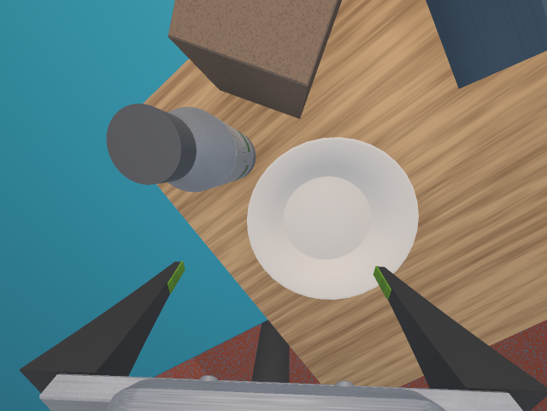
The plate seen at (332, 217) lies at roughly 20.1 centimeters from the camera.
The image puts the bottle seen at (174, 149) at a depth of 7.8 centimeters.
The distance between the lens and the point at (6, 78) is 20.2 centimeters.
Out of the point at (520, 60) and the point at (22, 175), the one further from the camera is the point at (22, 175).
In this image, the depth of the point at (263, 247) is roughly 19.8 centimeters.
